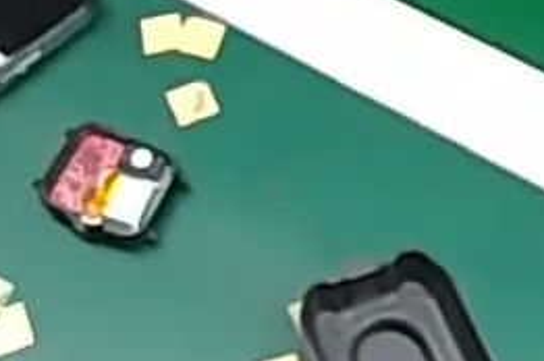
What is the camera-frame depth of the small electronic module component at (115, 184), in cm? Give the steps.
Edge pixels: (51, 160), (160, 213)
Actual size parallel to the image plane ≈ 4.3 cm
Apparent size = √((160 - 51)² + (213 - 160)²) = 121 px
Focal length ≈ 1430 px
Distance = focal length × actual size / apparent size = 1430 × 4.3 / 121 = 50.8 cm
